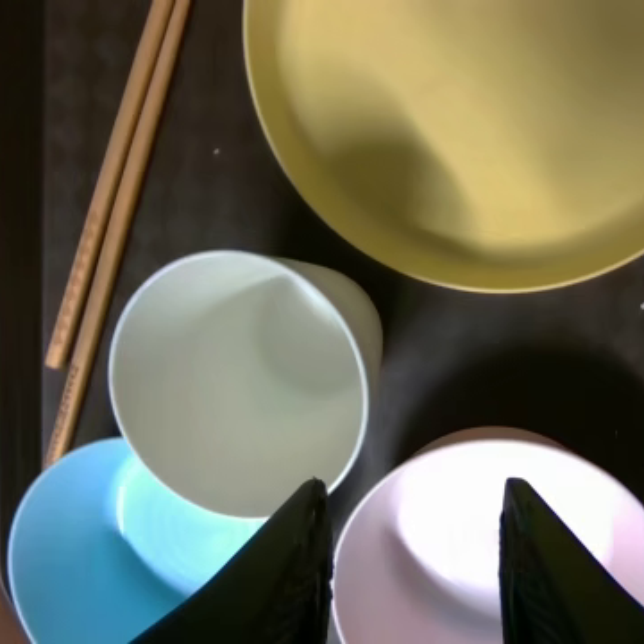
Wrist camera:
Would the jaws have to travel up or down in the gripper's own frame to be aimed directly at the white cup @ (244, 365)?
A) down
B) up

A

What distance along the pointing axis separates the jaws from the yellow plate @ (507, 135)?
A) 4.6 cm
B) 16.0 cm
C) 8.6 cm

B

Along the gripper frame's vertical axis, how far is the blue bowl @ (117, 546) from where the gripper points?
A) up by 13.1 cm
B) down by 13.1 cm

B

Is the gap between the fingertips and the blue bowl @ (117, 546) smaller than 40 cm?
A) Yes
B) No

A

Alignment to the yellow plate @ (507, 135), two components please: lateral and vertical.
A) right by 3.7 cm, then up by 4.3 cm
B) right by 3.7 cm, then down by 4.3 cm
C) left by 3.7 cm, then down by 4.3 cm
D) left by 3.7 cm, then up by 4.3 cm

A

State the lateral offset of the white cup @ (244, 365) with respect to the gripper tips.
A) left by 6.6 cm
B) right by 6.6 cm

A

